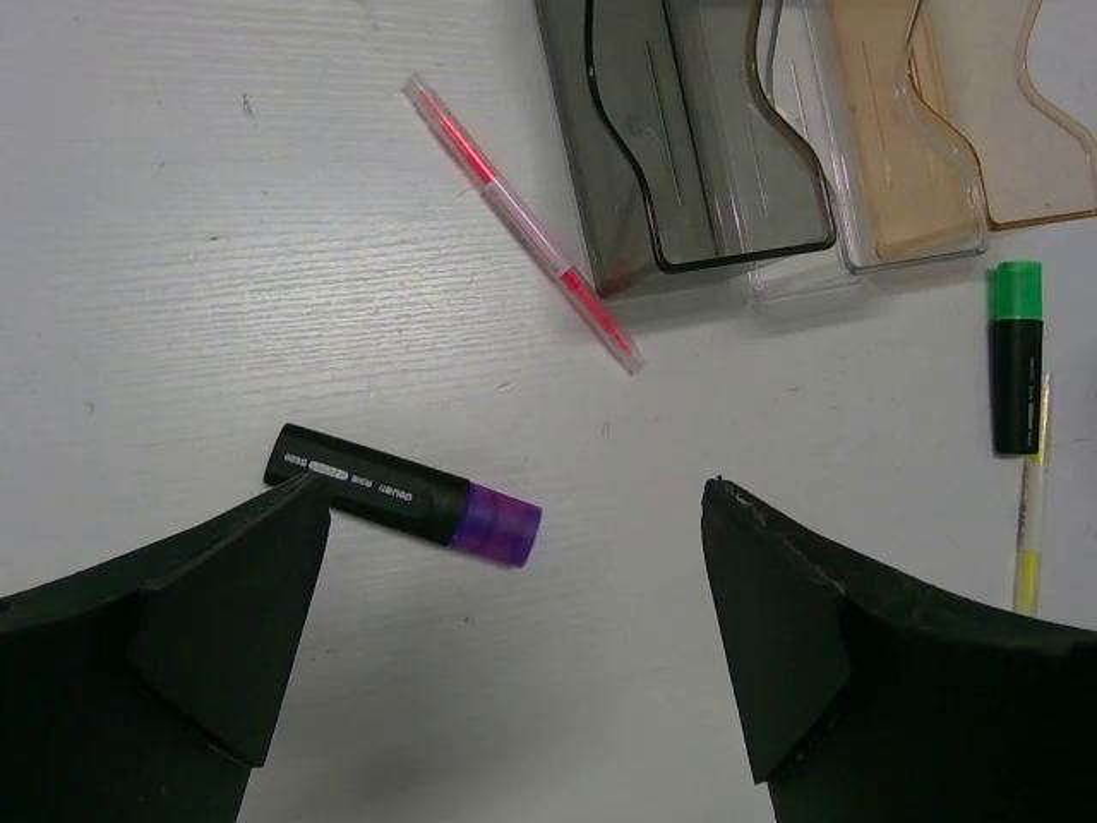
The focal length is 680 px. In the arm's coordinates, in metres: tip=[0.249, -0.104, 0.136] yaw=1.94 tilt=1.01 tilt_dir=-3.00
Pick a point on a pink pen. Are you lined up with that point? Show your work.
Pink pen: at (429, 103)
Going straight down, the gripper lands at: (422, 486)
Error right in the image ≈ 0.002 m
Error up in the image ≈ 0.157 m
Image right, in the arm's axes = (cos(yaw), sin(yaw)) = (cos(1.94), sin(1.94)) = (-0.361, 0.933)
Image up, in the arm's axes = (-sin(yaw), cos(yaw)) = (-0.933, -0.361)
Move = error right × image right + error up × image up = 0.002 × (-0.361, 0.933) + 0.157 × (-0.933, -0.361) = (-0.147, -0.055) m
New position = tip + move = (0.249, -0.104) + (-0.147, -0.055) = (0.102, -0.159) m
Distance to move = √((-0.147)² + (-0.055)²) = 0.157 m
Lined up (within 0.02 m)? 0.157 ≥ 0.02, so no
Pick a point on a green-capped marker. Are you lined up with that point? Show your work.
Green-capped marker: at (1019, 282)
Going straight down, the gripper lands at: (422, 486)
Error right in the image ≈ 0.319 m
Error up in the image ≈ 0.108 m
Image right, in the arm's axes = (cos(yaw), sin(yaw)) = (cos(1.94), sin(1.94)) = (-0.361, 0.933)
Image up, in the arm's axes = (-sin(yaw), cos(yaw)) = (-0.933, -0.361)
Move = error right × image right + error up × image up = 0.319 × (-0.361, 0.933) + 0.108 × (-0.933, -0.361) = (-0.216, 0.259) m
New position = tip + move = (0.249, -0.104) + (-0.216, 0.259) = (0.033, 0.155) m
Distance to move = √((-0.216)² + 0.259²) = 0.337 m
Lined up (within 0.02 m)? 0.337 ≥ 0.02, so no
